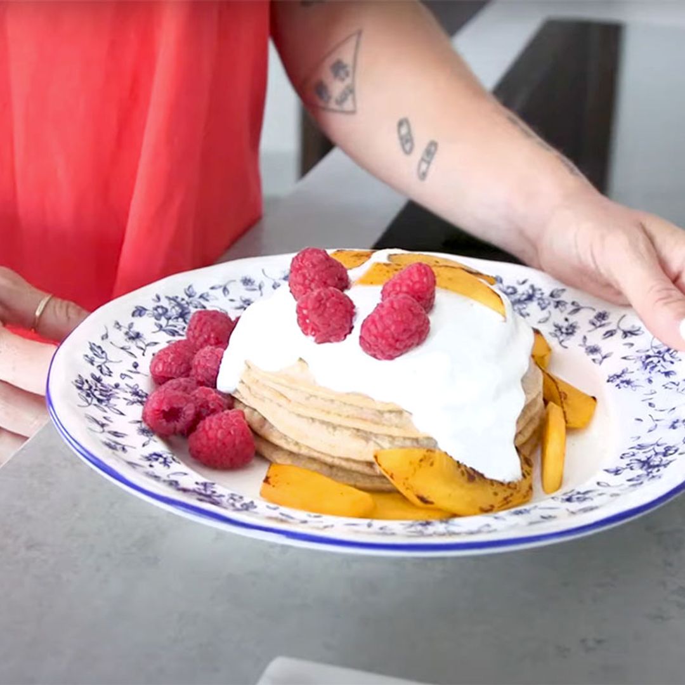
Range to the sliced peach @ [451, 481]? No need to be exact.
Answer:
569 millimeters
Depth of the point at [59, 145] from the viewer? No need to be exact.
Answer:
775 millimeters
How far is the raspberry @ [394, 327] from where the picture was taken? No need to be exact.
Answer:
581 millimeters
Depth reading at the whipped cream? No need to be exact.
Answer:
588 millimeters
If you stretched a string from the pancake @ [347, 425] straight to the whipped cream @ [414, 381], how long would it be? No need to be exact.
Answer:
31 millimeters
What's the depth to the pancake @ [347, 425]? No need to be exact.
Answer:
596 millimeters
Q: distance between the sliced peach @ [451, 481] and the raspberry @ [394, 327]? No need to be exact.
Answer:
60 millimeters
